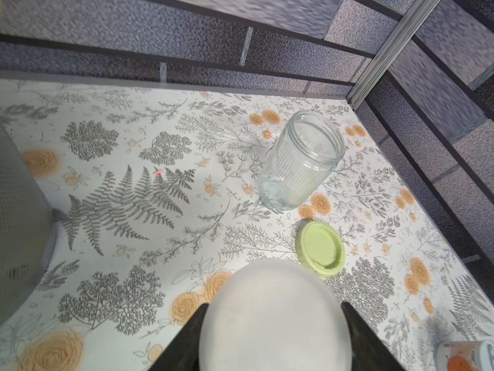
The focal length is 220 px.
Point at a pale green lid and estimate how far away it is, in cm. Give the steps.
Position in the image: (321, 252)
Edge pixels: (298, 232), (343, 264)
Apparent span = √((343 − 298)² + (264 − 232)²) = 55 px
Physical span ≈ 8.2 cm
Depth = focal length × physical span / apparent span = 220 × 8.2 / 55 = 32.8 cm
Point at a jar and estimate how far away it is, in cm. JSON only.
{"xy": [306, 153], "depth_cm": 23.9}
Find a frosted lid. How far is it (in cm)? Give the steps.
Position in the image: (274, 332)
Edge pixels: (203, 320), (345, 320)
Apparent span = 345 − 203 = 142 px
Physical span ≈ 5.4 cm
Depth = focal length × physical span / apparent span = 220 × 5.4 / 142 = 8.4 cm
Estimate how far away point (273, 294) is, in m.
0.085
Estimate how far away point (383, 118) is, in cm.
65.3
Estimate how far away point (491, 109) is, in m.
0.453
